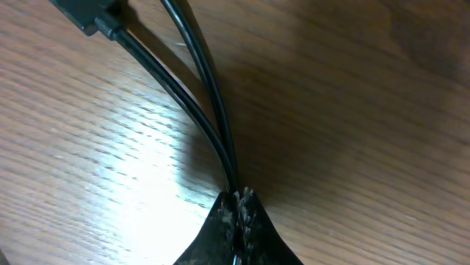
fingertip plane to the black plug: 1 centimeter
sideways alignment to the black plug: left: 4 centimeters
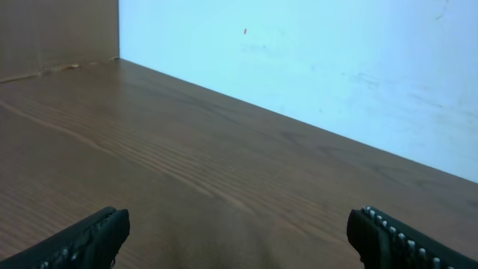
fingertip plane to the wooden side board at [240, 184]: 23 centimeters
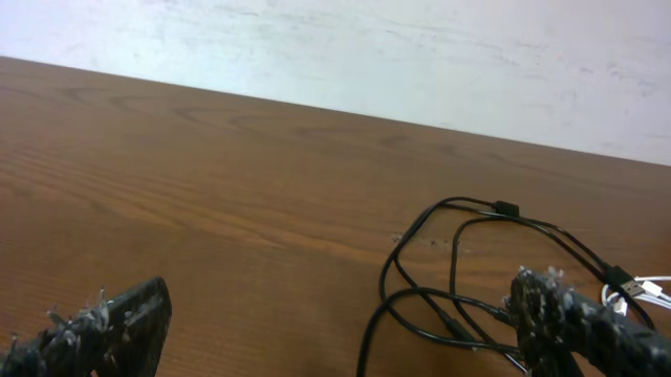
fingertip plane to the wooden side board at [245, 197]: 26 centimeters
